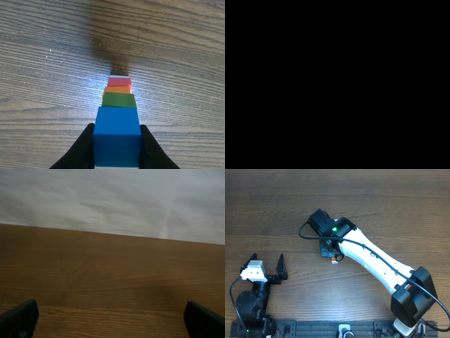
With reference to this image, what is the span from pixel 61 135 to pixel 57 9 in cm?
18.5

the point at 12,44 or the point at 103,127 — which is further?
the point at 12,44

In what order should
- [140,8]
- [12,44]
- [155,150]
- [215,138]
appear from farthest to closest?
[215,138], [12,44], [140,8], [155,150]

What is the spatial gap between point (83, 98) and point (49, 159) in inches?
5.22

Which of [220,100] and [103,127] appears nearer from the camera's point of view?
[103,127]

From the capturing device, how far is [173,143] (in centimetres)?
24.1

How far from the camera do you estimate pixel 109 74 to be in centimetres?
21.1

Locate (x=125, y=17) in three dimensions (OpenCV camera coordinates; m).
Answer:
(0.015, -0.083, 0.188)

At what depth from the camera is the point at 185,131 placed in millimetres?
233

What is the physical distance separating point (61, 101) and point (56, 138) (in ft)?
0.221

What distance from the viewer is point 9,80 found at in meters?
0.221

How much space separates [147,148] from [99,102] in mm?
159

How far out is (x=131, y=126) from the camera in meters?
0.087

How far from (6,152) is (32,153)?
4.6 cm

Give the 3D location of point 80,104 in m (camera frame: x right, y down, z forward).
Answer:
(-0.047, 0.030, 0.228)

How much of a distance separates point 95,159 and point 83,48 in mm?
166

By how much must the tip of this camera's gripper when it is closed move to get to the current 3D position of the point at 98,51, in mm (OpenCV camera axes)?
(-21, -73, 106)

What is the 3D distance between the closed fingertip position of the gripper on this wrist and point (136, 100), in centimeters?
12.8

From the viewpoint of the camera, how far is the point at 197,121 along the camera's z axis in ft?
0.745

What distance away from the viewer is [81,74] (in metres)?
0.213

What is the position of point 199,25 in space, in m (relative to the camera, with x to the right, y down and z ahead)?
(0.108, -0.073, 0.186)

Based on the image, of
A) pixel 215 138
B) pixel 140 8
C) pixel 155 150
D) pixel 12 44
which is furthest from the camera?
pixel 215 138

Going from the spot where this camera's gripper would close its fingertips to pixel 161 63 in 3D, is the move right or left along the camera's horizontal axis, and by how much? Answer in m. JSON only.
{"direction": "right", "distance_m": 0.063}

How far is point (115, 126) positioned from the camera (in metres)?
0.087

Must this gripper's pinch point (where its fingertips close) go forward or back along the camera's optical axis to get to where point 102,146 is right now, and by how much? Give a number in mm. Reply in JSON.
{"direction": "back", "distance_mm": 28}

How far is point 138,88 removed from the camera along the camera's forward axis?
21.6 cm

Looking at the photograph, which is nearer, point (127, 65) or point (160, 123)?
point (127, 65)
